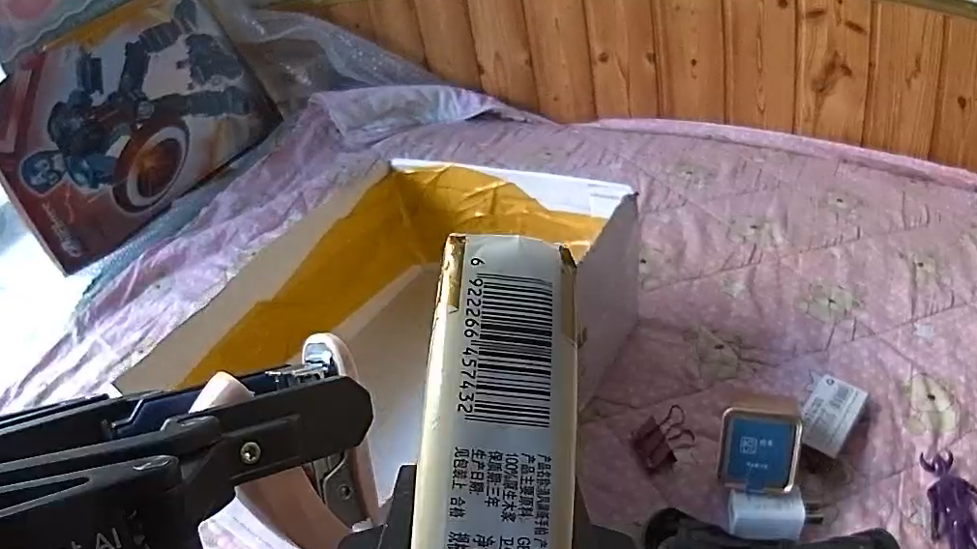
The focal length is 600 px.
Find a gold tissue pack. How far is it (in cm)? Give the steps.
Pixel: (497, 462)
Endpoints: (417, 466), (574, 477)
Span in the image = √((574 - 417)² + (477 - 466)²) = 157 px
Actual span ≈ 2.4 cm
Distance = focal length · actual span / span in the image = 600 · 2.4 / 157 = 9.2 cm
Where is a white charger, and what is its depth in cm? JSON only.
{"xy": [763, 513], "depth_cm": 29.6}
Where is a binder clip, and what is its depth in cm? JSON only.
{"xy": [660, 437], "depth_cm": 36.4}
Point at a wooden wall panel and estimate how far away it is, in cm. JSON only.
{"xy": [777, 54], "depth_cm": 59.9}
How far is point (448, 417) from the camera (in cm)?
9.0
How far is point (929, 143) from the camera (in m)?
0.545
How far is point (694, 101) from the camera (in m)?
0.699
